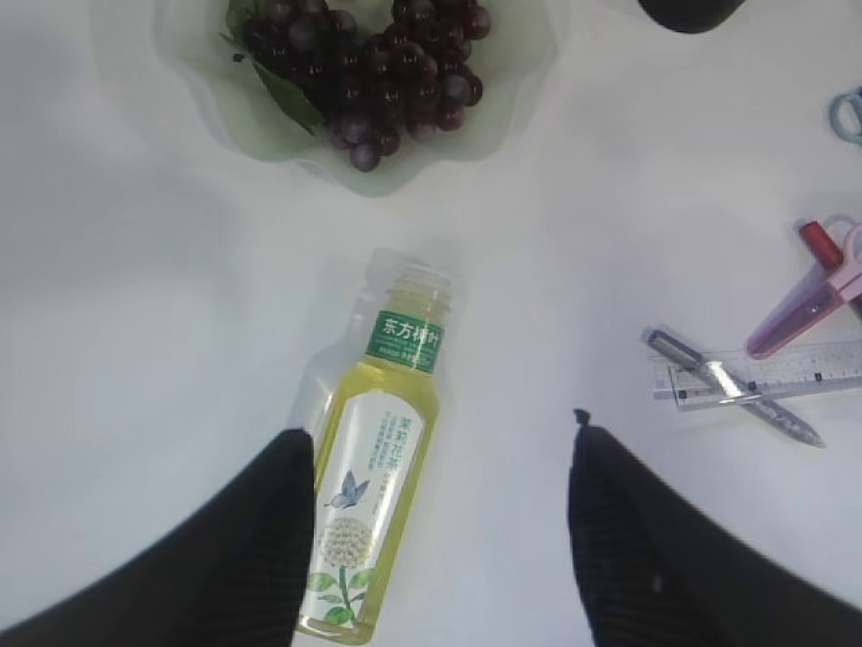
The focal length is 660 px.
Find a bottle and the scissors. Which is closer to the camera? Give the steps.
Bottle: pixel (381, 421), depth ≈ 35.2 cm
Scissors: pixel (854, 97), depth ≈ 46.5 cm
Depths: 35.2 < 46.5
Closer to the camera: bottle
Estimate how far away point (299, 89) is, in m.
0.363
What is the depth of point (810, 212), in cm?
45.6
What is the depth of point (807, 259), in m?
0.452
